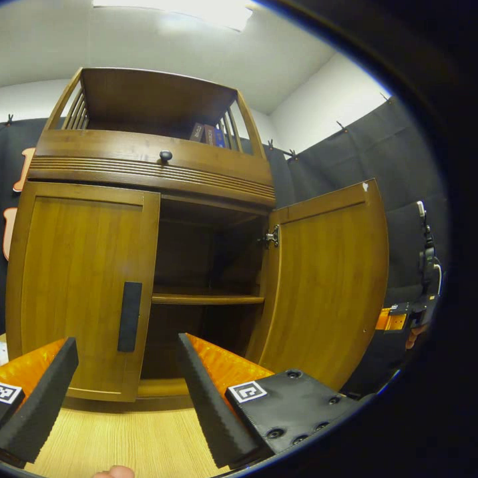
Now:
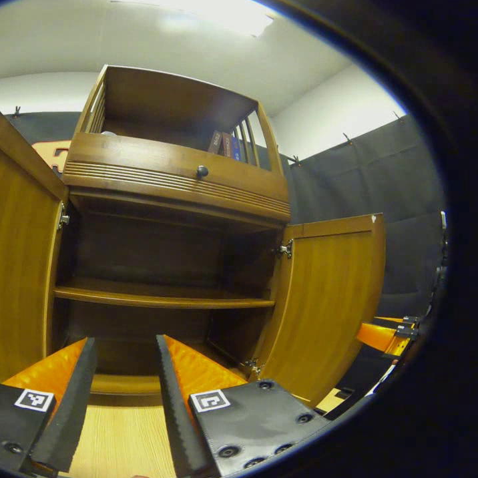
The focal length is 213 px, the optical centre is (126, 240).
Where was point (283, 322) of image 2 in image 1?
[273, 320]
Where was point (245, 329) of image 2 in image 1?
[235, 331]
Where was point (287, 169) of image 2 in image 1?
[279, 160]
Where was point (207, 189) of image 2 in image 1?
[178, 175]
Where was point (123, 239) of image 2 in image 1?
hidden
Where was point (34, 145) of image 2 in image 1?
[24, 151]
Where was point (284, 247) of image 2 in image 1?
[270, 235]
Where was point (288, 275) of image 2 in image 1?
[277, 265]
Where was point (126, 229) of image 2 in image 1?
hidden
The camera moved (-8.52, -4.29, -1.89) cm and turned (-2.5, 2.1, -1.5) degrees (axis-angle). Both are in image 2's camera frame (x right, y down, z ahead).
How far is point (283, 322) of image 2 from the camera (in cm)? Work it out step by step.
Match in image 1: (273, 320)
Lens distortion: too large to triangulate
Depth ≈ 37.6 cm
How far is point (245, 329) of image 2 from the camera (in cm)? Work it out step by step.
Match in image 1: (235, 331)
Lens distortion: too large to triangulate
Depth ≈ 53.1 cm
